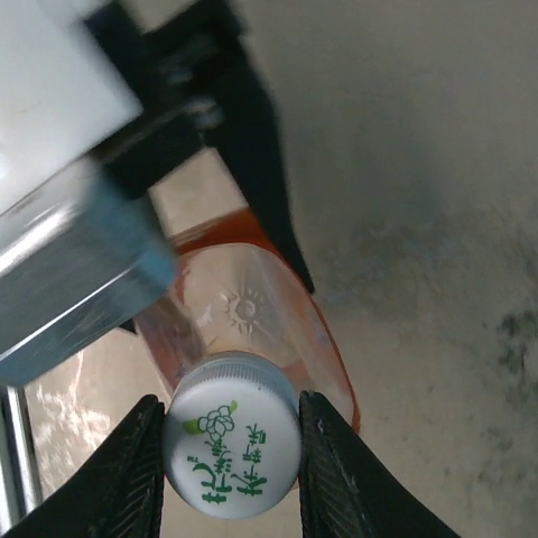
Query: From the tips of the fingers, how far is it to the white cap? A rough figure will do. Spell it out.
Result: one centimetre
